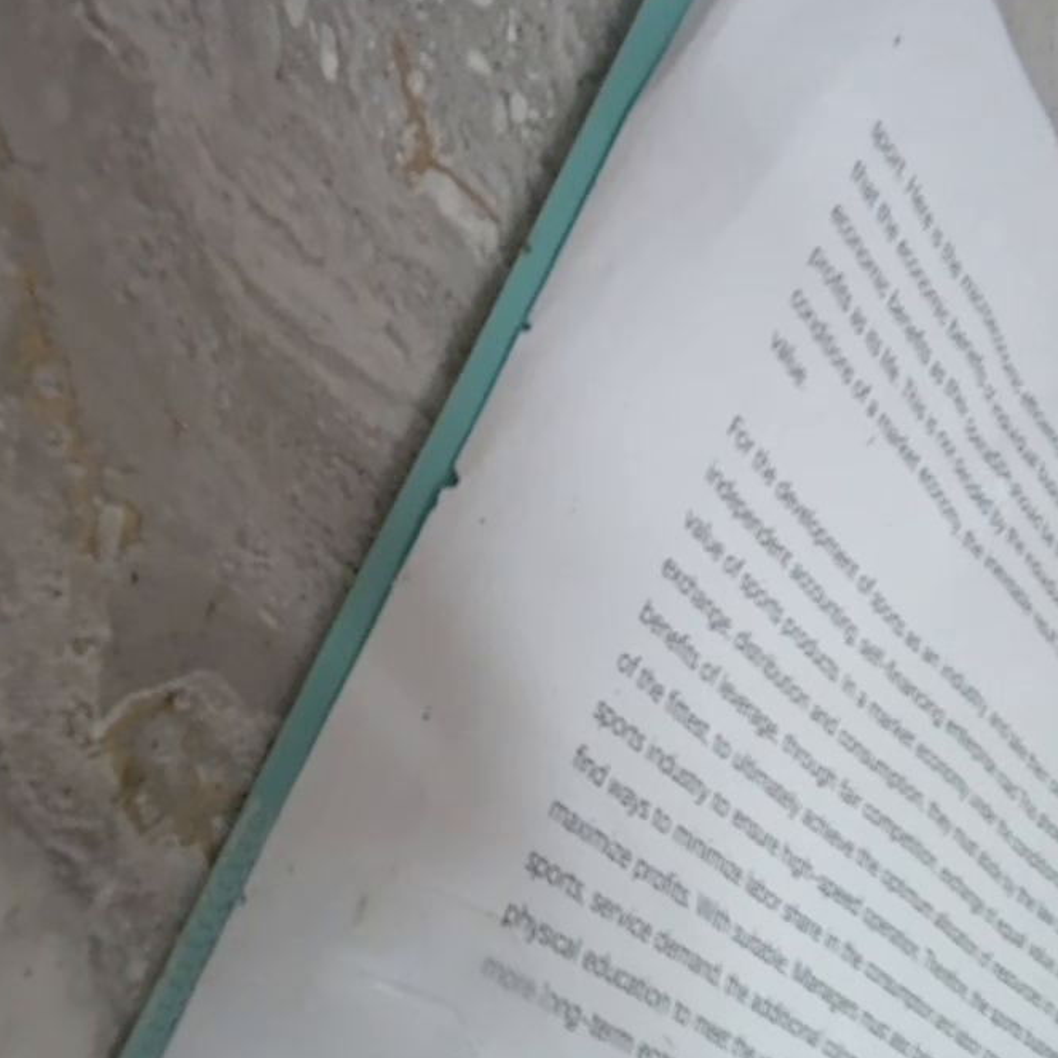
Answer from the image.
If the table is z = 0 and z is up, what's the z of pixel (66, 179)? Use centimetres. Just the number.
0.0
